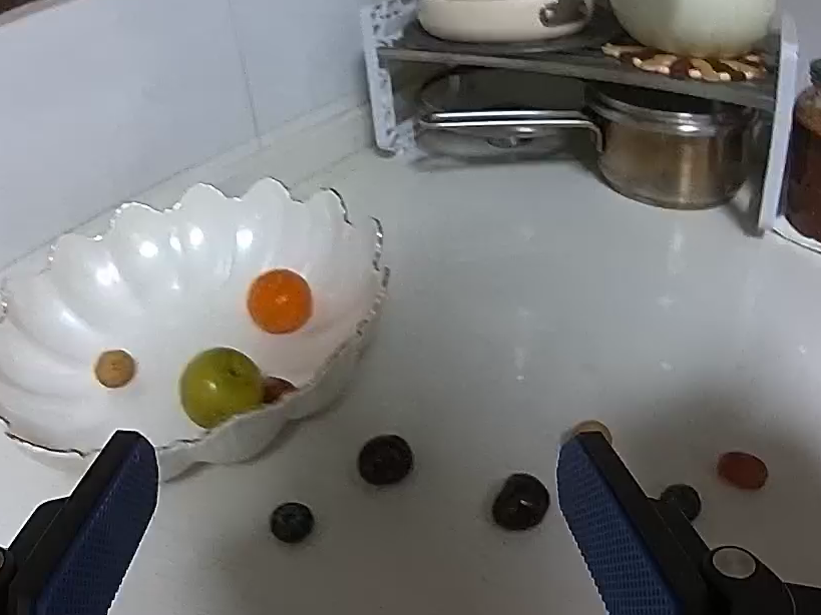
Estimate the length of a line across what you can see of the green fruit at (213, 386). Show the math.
True size ~ 4.7 cm
Edge pixels: (181, 401), (257, 367)
Apparent size = sqrt((257 - 181)**2 + (401 - 367)**2) = 83 px
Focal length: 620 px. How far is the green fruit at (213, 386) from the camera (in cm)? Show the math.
Distance from the camera = focal length * true size / apparent size = 620 * 4.7 / 83 = 35.1 cm
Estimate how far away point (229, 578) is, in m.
0.276
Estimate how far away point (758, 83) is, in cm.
39.8
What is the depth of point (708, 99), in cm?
44.6
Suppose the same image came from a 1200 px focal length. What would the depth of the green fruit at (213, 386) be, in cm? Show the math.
Distance from the camera = focal length * true size / apparent size = 1200 * 4.7 / 83 = 68.0 cm
